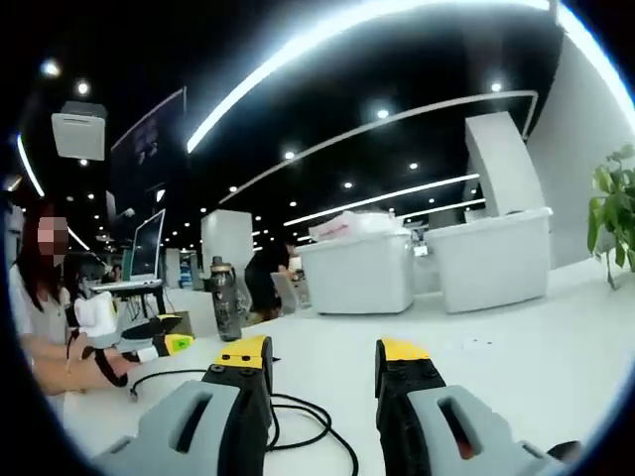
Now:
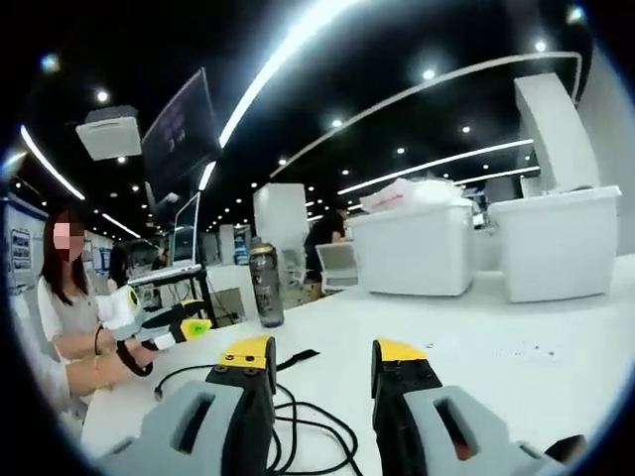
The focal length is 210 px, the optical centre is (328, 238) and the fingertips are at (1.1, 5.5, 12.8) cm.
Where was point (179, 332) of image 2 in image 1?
[162, 346]
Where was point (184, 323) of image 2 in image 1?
[167, 338]
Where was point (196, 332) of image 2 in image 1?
[180, 347]
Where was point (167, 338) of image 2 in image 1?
[150, 351]
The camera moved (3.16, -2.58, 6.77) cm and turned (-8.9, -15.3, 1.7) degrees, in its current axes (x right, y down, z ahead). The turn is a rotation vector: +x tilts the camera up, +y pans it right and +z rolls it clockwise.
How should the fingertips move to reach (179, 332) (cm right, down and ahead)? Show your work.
In image 1: (162, 346)
Lens distortion: too large to triangulate
Depth ≈ 21.7 cm
Right of the camera ≈ -21.1 cm
Down from the camera ≈ 13.3 cm
From the fingertips = (right, down, depth) - fingertips = (-21.1, 13.3, 21.7) - (1.1, 5.5, 12.8) = (-22.2, 7.8, 8.9) cm
If I closed now, would that point be between the fingertips? no
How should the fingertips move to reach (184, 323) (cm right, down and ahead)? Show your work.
In image 1: (167, 338)
Lens distortion: too large to triangulate
Depth ≈ 23.1 cm
Right of the camera ≈ -20.9 cm
Down from the camera ≈ 12.4 cm
From the fingertips = (right, down, depth) - fingertips = (-20.9, 12.4, 23.1) - (1.1, 5.5, 12.8) = (-22.0, 6.9, 10.3) cm
If I closed now, would that point be between the fingertips? no
